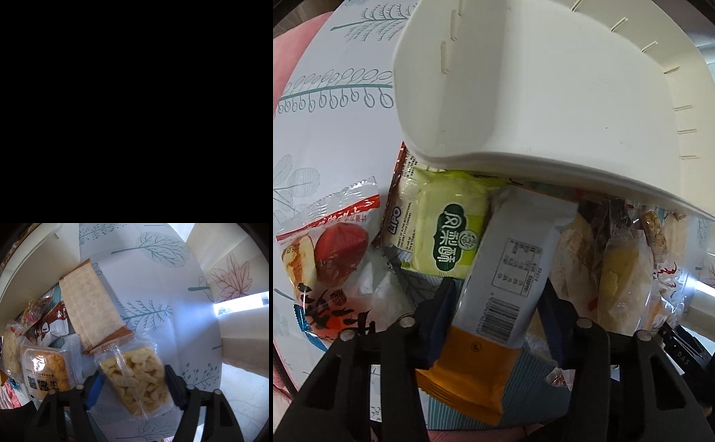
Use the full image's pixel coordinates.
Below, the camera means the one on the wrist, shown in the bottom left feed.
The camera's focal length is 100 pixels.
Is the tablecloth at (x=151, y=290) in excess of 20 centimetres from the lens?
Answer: no
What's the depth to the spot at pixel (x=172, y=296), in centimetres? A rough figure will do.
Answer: 12 centimetres
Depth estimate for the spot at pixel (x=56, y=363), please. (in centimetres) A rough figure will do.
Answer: 8 centimetres
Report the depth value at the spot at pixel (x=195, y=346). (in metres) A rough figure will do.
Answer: 0.12 metres
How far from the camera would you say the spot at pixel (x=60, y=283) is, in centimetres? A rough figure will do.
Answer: 10 centimetres
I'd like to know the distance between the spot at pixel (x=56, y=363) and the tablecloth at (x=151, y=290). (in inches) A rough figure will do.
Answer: 5 inches
